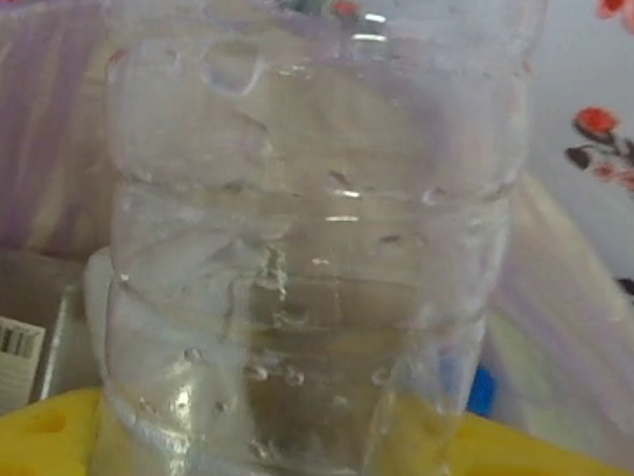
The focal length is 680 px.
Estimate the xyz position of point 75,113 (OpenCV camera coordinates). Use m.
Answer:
(-0.077, -0.039, 0.208)

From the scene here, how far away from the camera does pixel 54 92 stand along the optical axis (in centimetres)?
19.7

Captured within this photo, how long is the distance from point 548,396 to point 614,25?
1.321 feet

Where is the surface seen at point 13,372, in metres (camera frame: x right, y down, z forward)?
(-0.123, 0.055, 0.269)

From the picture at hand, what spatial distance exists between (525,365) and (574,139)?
432 mm

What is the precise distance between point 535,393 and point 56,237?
0.604 ft

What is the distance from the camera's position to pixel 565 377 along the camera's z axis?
217 mm

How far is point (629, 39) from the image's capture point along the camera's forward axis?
0.53 m

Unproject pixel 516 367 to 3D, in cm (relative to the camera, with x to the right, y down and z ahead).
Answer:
(6.3, 4.1, 23.0)

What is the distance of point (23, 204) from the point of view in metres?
0.23

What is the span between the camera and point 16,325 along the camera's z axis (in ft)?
0.90

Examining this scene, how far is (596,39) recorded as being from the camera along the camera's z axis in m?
0.54

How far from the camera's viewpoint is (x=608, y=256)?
0.67m

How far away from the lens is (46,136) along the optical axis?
210mm

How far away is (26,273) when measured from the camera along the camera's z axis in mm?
277
